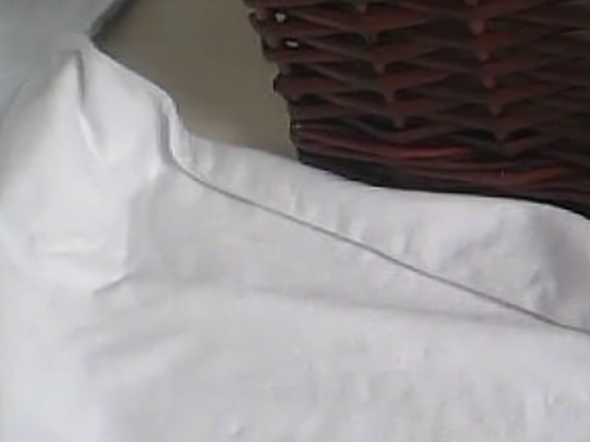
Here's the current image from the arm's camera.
Can you tell if pixel (56, 25) is closer to the camera than the shirt at pixel (272, 321)? True or false?

false

distance camera pixel (572, 136)
Answer in a sentence.

That's 35.4 cm.

how far away is pixel (529, 144) from the shirt at pixel (272, 321)
Answer in a sentence.

I get 12.3 cm.

How do pixel (397, 334) and pixel (218, 208) compare, which is closer to the camera? Tell me briefly.

Closer: pixel (397, 334)

